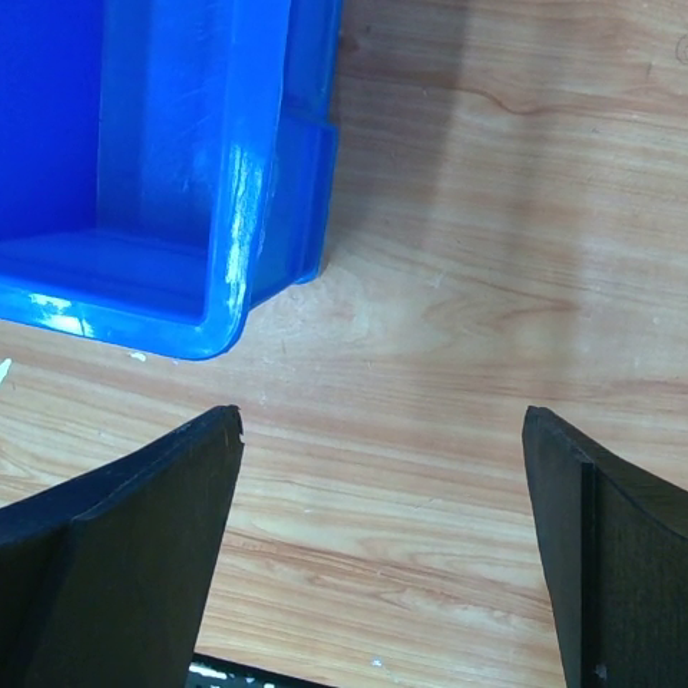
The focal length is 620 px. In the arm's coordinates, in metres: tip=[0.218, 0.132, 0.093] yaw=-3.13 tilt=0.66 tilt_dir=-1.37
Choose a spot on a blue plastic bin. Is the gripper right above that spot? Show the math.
Blue plastic bin: pixel (69, 149)
Going straight down, the gripper lands at: (419, 347)
Error right in the picture ≈ -0.115 m
Error up in the picture ≈ 0.070 m
Picture right, in the arm's axes = (cos(yaw), sin(yaw)) = (cos(-3.13), sin(-3.13)) = (-1.000, -0.012)
Picture up, in the arm's axes = (-sin(yaw), cos(yaw)) = (0.012, -1.000)
Move = error right * picture right + error up * picture up = -0.115 * (-1.000, -0.012) + 0.070 * (0.012, -1.000) = (0.116, -0.069) m
Target = tip + move = (0.218, 0.132) + (0.116, -0.069) = (0.334, 0.063) m
Length of the move = sqrt(0.116^2 + (-0.069)^2) = 0.135 m
Lined up (within 0.02 m)? 0.135 >= 0.02, so no
